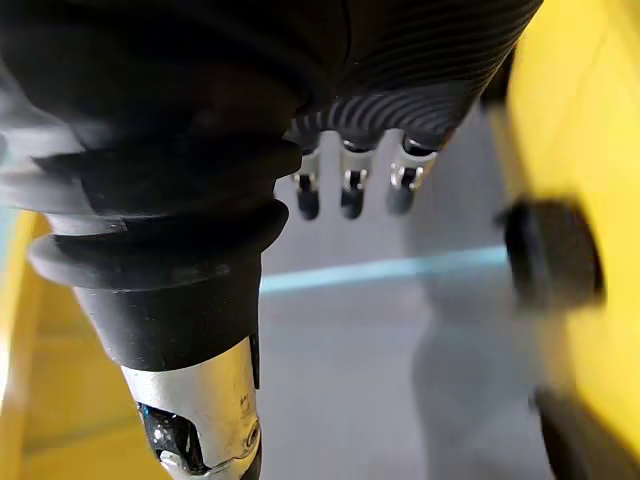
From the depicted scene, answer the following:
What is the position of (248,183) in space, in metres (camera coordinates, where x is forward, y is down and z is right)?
(0.060, -0.014, -0.013)

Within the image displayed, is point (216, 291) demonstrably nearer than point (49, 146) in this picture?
No

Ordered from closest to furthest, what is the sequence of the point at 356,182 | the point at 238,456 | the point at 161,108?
the point at 161,108, the point at 238,456, the point at 356,182

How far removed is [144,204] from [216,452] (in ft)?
0.29

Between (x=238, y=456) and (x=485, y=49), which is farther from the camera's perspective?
(x=238, y=456)

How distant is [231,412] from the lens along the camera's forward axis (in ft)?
0.32

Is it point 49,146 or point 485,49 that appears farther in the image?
point 485,49

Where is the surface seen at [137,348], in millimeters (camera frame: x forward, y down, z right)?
(77, 25, -45)

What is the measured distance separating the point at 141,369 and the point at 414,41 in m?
0.10

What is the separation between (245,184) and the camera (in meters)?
0.06

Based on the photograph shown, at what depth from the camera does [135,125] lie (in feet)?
0.15

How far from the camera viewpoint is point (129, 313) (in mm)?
71

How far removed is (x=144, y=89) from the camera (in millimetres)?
43

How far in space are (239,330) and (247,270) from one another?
20 millimetres

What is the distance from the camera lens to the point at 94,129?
0.147ft

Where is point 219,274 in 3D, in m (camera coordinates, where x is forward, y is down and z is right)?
(0.067, 0.005, -0.021)

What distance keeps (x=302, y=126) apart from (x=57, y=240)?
71 mm

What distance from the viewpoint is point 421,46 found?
0.07 m

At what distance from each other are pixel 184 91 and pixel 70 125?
17 mm

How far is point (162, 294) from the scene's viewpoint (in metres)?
0.07

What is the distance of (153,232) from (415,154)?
12.5 cm

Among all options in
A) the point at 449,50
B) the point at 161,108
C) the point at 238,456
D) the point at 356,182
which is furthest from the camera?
the point at 356,182

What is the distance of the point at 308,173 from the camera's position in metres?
0.16
